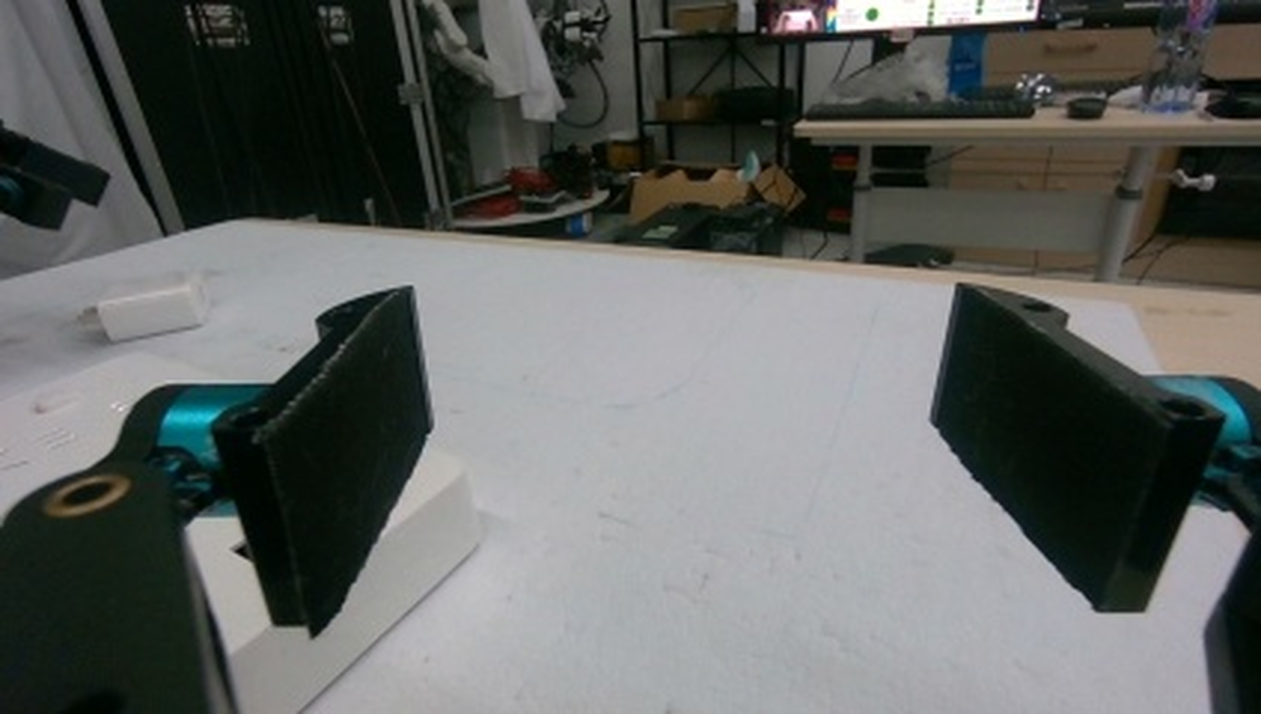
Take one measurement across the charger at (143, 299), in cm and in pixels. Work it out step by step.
Physical size ≈ 3.6 cm
Endpoints: (140, 279), (150, 335)
Size in the image = √((150 - 140)² + (335 - 279)²) = 57 px
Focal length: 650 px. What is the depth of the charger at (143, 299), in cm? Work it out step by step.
Depth = focal length × physical size / size in the image = 650 × 3.6 / 57 = 41.1 cm
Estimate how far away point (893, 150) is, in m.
2.48
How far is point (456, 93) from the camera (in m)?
2.85
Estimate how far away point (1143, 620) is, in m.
0.17
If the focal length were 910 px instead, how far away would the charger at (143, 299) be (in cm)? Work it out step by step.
Depth = focal length × physical size / size in the image = 910 × 3.6 / 57 = 57.5 cm
